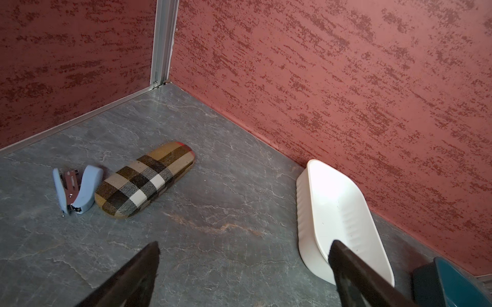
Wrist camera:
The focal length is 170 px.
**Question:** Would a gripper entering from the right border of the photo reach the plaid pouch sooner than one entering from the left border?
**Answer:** no

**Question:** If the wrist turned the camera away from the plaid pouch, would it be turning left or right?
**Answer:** right

